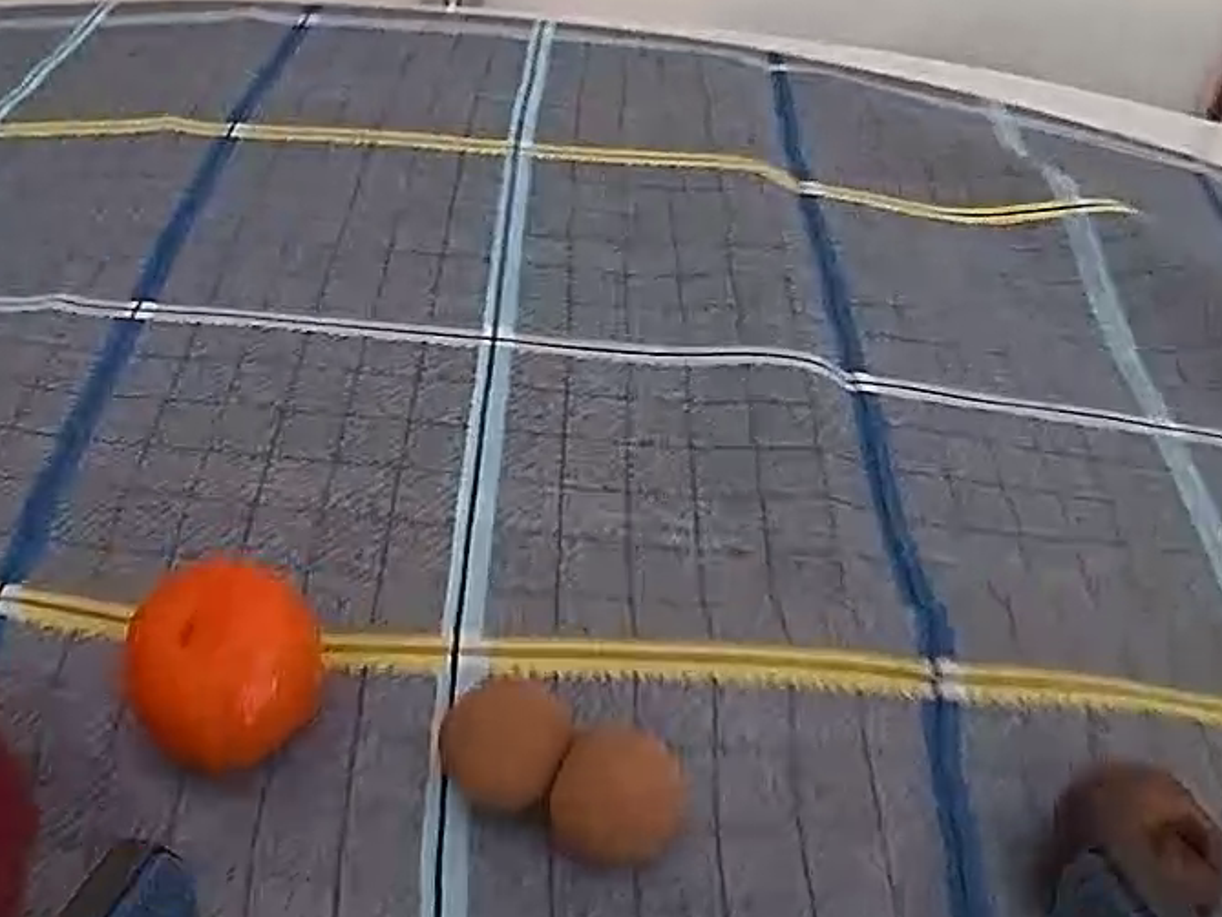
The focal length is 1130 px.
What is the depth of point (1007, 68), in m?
0.618
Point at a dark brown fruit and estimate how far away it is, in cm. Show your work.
Position in the image: (508, 727)
Endpoints: (474, 804), (530, 680)
Apparent span = sqrt((530 - 474)^2 + (804 - 680)^2) = 136 px
True span: about 2.5 cm
Depth = focal length * true span / apparent span = 1130 * 2.5 / 136 = 20.8 cm
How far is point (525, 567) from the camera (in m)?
0.250
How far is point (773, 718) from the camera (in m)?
0.231
